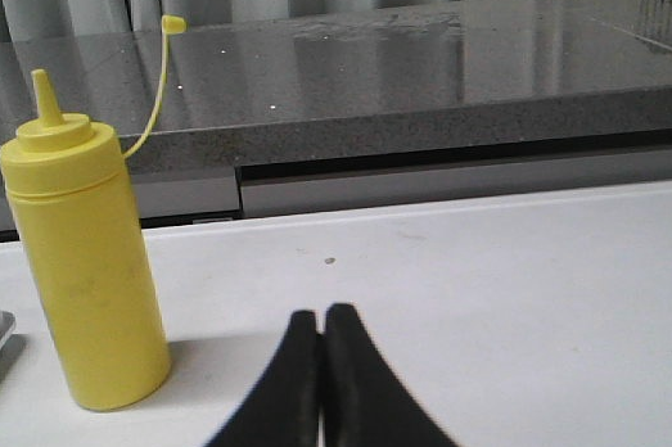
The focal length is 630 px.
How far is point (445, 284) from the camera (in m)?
0.477
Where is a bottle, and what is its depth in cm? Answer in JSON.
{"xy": [71, 197], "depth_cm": 32.5}
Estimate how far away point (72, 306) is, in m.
0.346
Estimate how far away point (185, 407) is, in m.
0.383
